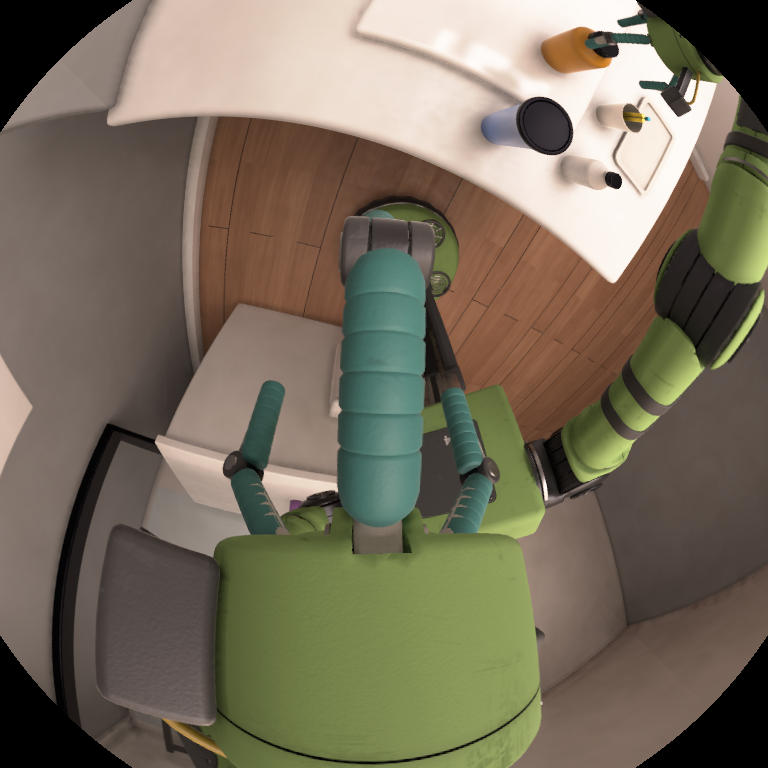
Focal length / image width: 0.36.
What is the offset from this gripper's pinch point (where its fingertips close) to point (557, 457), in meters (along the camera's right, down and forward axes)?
(0.251, 0.120, 0.196)

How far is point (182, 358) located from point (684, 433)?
4657 mm

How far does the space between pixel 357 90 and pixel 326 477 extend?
108.2 centimetres

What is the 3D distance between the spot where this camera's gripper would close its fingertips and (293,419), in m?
1.051

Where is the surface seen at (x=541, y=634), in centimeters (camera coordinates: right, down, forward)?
(21.2, 33.7, 21.8)

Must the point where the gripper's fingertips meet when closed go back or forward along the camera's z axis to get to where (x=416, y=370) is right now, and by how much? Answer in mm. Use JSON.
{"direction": "back", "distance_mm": 89}

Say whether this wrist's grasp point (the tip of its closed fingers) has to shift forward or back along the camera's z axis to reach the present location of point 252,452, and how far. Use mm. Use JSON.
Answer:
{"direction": "back", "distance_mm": 20}

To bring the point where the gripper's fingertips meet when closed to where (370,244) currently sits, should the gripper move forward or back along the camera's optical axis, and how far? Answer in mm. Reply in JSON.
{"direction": "back", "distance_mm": 88}

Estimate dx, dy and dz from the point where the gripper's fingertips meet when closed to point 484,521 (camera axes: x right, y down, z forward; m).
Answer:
(0.134, 0.188, 0.171)

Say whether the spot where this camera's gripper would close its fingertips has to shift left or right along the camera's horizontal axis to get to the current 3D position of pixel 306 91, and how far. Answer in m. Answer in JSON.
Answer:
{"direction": "left", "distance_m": 0.111}

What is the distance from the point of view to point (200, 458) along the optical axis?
2.711 ft

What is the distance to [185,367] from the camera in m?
1.574

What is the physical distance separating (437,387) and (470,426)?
59.1cm

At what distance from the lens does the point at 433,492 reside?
1.163 ft

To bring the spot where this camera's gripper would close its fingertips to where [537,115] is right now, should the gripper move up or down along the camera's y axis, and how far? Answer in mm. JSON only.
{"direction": "up", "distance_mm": 294}

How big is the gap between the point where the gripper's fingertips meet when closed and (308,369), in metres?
1.242

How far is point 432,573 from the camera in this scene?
3.3 centimetres

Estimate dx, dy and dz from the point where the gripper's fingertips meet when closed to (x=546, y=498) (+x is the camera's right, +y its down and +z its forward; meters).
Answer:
(0.227, 0.171, 0.176)

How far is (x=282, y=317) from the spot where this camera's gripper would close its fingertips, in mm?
1540

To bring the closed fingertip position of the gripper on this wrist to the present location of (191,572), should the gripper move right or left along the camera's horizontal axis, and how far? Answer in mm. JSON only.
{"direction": "left", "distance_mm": 24}
